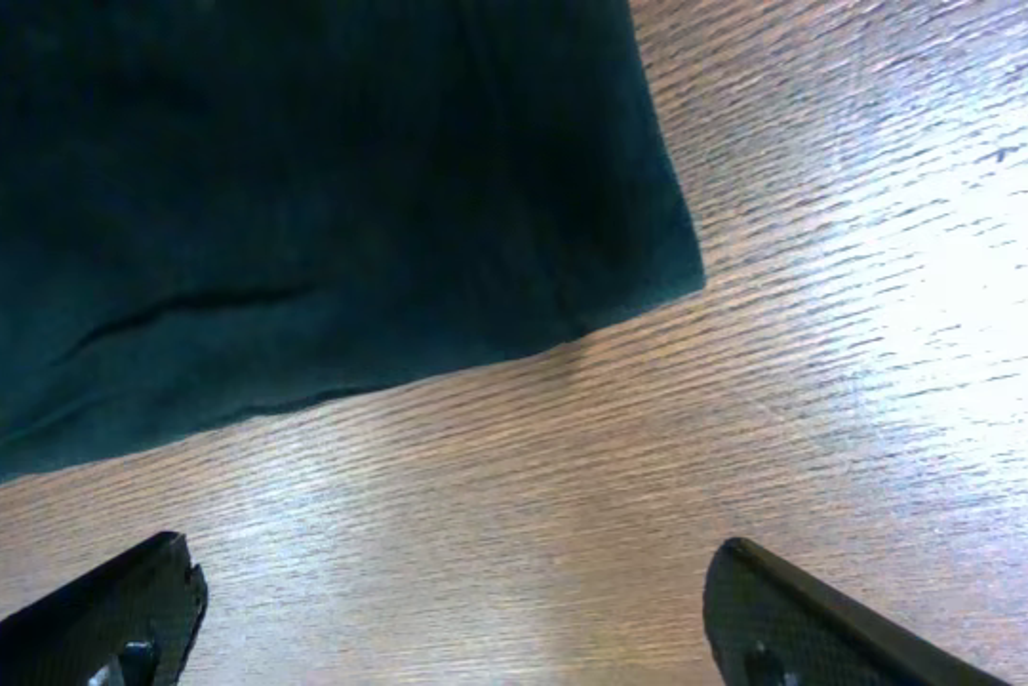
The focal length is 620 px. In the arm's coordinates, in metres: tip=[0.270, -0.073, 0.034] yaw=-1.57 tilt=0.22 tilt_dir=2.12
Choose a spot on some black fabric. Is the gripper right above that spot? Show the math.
Black fabric: at (223, 210)
Spot straight below the gripper: (493, 396)
Gap right in the picture ≈ -0.054 m
Gap up in the picture ≈ 0.039 m
Picture right, in the arm's axes = (cos(yaw), sin(yaw)) = (cos(-1.57), sin(-1.57)) = (0.001, -1.000)
Picture up, in the arm's axes = (-sin(yaw), cos(yaw)) = (1.000, 0.001)
Move = gap right × picture right + gap up × picture up = -0.054 × (0.001, -1.000) + 0.039 × (1.000, 0.001) = (0.039, 0.054) m
Goal = tip + move = (0.270, -0.073) + (0.039, 0.054) = (0.309, -0.019) m
Length of the move = √(0.039² + 0.054²) = 0.067 m
Lined up (within 0.02 m)? 0.067 ≥ 0.02, so no
